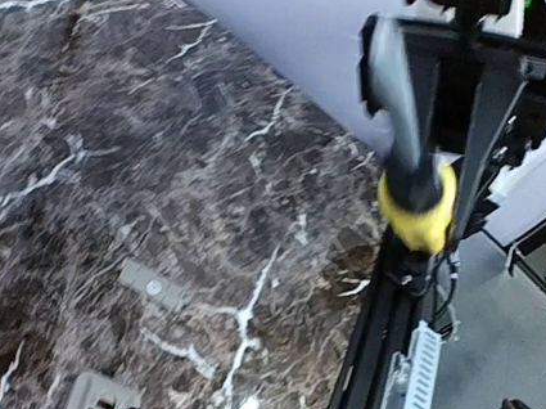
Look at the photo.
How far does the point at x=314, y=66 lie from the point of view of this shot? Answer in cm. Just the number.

74.6

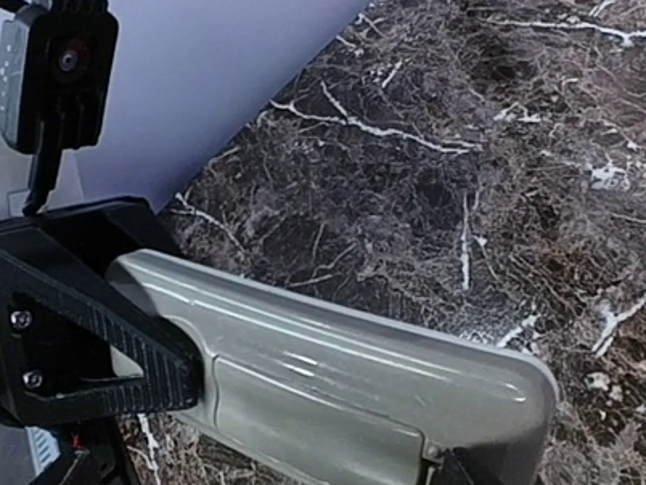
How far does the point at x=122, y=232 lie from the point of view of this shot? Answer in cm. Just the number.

17.9

